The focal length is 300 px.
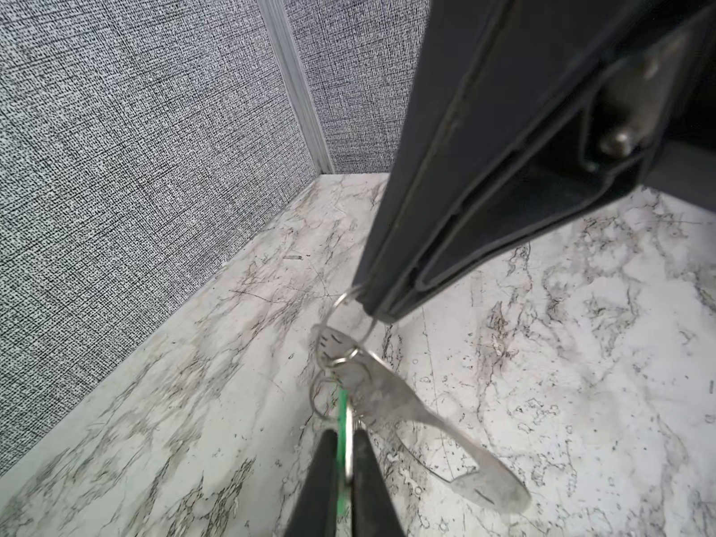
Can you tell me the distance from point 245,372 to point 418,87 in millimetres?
380

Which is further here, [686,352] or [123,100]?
[123,100]

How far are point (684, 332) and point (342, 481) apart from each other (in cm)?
35.8

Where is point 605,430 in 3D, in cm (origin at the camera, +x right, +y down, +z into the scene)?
(19.1, 11.8, 24.0)

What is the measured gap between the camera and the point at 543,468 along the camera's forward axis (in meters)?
0.232

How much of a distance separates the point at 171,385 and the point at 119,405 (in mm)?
80

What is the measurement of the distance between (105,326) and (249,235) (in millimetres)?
308

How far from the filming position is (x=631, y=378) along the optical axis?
0.859ft

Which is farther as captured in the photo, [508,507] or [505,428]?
[505,428]

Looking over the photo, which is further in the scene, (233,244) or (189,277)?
(233,244)

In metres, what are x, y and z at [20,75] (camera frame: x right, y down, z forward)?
(-0.430, -0.229, 0.364)

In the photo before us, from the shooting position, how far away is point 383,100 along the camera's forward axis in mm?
653

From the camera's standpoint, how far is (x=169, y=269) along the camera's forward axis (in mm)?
541

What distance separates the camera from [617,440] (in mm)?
234

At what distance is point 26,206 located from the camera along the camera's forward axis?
1.255 feet

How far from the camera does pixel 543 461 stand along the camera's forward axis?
0.236 m

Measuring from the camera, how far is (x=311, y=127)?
0.769 metres
